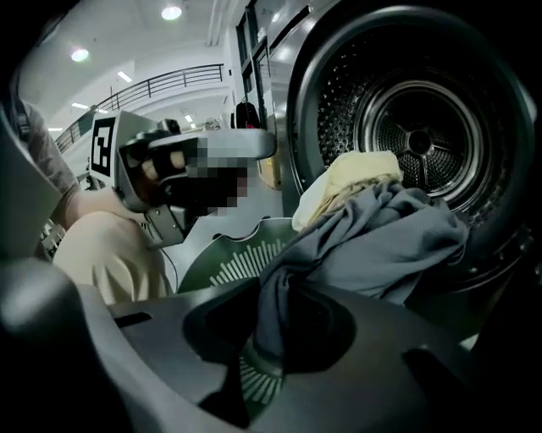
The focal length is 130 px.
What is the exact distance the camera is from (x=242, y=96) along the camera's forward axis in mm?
2879

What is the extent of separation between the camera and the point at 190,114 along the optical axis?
352.7cm

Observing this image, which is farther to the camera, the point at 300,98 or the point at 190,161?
the point at 300,98

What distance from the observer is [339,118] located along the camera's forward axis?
16.32 inches

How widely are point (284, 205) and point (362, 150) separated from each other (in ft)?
1.543

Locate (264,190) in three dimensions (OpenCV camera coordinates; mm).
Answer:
(-51, -248, 1296)

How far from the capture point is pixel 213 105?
3.607 meters

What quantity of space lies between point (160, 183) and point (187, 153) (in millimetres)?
41

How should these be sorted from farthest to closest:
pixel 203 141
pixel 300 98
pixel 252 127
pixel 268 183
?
pixel 252 127, pixel 268 183, pixel 300 98, pixel 203 141

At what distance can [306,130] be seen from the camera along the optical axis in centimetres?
26.9

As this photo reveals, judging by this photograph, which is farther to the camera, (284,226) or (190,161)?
(284,226)

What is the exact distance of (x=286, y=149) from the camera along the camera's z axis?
33.1 cm

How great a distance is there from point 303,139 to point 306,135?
0.42 inches

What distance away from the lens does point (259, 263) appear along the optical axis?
0.360 m

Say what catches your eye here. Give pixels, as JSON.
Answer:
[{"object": "grey garment", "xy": [373, 244]}]

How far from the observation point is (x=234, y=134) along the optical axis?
0.083 metres

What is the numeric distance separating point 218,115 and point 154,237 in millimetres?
5587

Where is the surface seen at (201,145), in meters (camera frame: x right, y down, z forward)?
(-0.050, -0.051, 0.080)
